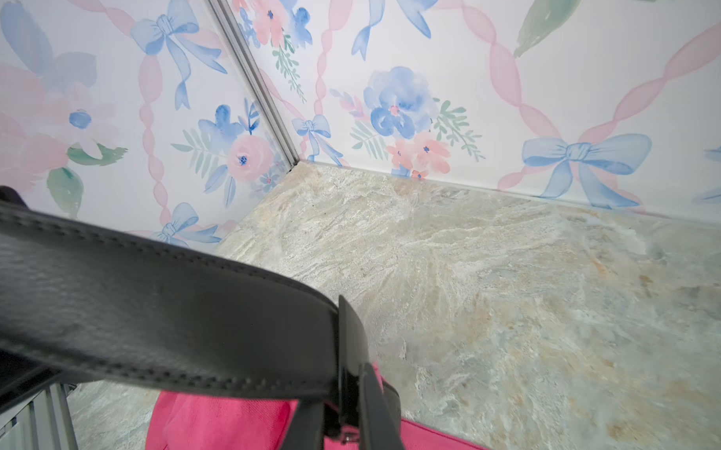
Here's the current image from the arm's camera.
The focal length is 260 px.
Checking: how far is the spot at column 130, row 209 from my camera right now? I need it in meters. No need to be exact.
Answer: ~0.54 meters
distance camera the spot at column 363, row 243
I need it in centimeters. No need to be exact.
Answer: ~52 centimeters
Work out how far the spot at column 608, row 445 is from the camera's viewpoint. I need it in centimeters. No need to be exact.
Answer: ~27 centimeters
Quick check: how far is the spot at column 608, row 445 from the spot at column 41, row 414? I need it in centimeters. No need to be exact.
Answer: ~85 centimeters
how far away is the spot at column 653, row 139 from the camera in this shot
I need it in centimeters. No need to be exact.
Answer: ~37 centimeters
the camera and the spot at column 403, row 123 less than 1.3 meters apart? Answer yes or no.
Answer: yes
